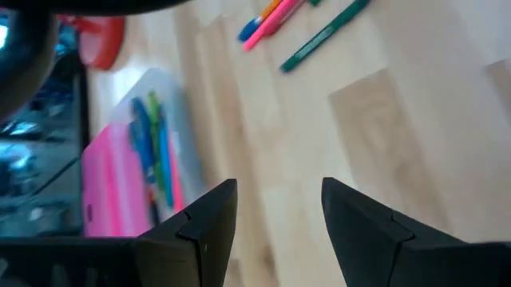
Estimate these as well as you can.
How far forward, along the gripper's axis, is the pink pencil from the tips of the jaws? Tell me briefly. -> Around 17.1cm to go.
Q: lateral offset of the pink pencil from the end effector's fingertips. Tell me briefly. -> 1.0cm left, approximately.
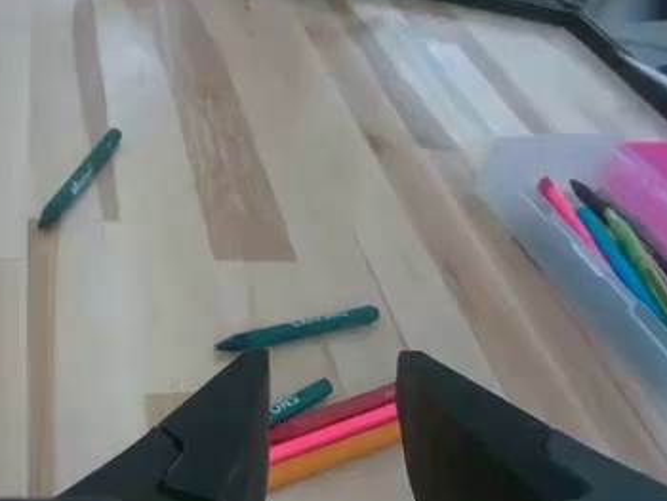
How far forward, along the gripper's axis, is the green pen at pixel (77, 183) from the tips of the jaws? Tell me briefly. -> Around 21.3cm to go.
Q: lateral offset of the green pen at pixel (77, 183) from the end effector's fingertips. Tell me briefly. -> 11.2cm left, approximately.
